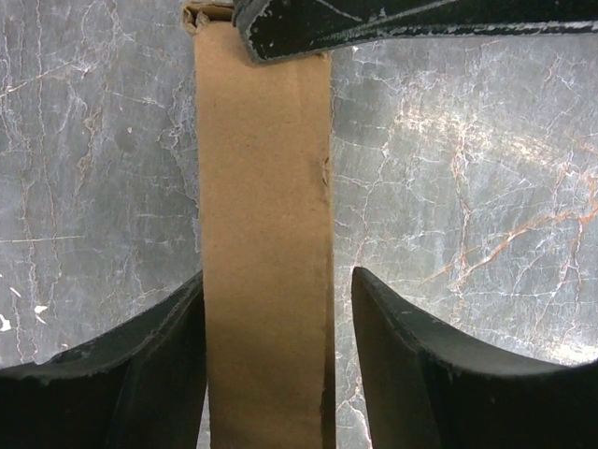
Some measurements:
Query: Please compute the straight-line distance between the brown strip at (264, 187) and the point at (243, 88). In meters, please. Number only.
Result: 0.023
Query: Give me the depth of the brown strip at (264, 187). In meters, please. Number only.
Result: 0.092
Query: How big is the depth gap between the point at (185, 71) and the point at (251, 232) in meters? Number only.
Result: 0.120
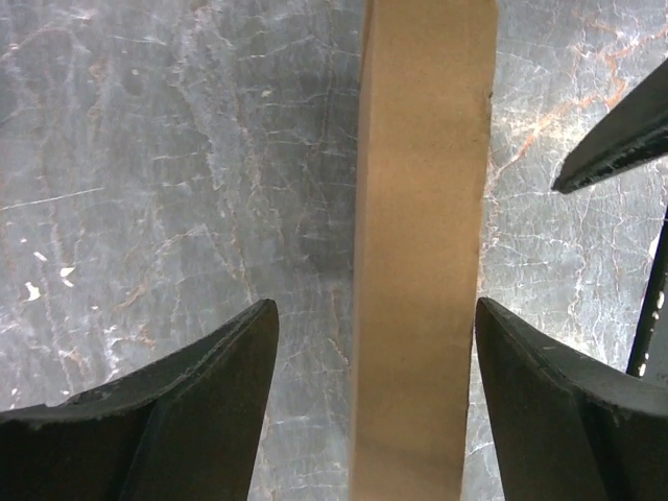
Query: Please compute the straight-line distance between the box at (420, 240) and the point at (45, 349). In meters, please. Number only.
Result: 0.269
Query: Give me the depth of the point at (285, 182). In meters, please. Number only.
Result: 0.255
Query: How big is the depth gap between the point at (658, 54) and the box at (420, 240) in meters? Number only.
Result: 0.102
